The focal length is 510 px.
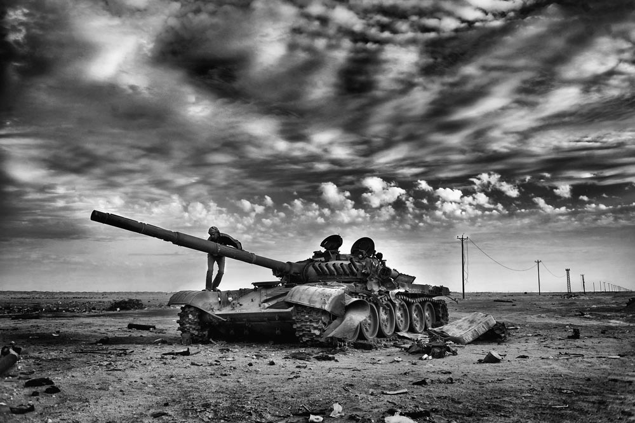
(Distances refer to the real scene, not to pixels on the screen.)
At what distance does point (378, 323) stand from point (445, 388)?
8208 millimetres

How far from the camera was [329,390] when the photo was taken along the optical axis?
708cm

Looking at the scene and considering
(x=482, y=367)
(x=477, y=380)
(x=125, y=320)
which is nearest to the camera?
(x=477, y=380)

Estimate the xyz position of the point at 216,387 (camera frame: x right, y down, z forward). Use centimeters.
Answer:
(-147, 256, 739)

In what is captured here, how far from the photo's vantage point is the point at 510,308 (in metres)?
35.6

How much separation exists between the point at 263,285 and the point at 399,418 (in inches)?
389

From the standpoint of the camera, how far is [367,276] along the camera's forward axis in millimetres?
15172

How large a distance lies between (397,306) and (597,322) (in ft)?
39.6

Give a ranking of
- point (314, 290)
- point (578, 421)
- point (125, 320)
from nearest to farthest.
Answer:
point (578, 421)
point (314, 290)
point (125, 320)

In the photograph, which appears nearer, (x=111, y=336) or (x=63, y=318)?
(x=111, y=336)

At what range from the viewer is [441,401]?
20.7 ft

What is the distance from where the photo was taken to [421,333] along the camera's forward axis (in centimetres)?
1842

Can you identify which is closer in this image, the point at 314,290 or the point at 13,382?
the point at 13,382

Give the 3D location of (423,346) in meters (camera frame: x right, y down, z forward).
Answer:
(2.43, 3.10, 11.67)

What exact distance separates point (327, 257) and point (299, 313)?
12.0 feet

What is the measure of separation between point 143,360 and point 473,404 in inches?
269

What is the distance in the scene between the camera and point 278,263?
15.2 meters

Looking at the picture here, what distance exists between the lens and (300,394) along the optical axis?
6.82 metres

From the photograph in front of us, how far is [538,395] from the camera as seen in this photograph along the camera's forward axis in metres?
6.73

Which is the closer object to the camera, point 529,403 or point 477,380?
point 529,403

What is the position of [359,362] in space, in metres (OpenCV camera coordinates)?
(0.85, 3.07, 10.36)

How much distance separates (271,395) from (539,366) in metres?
5.40

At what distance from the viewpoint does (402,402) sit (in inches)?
246
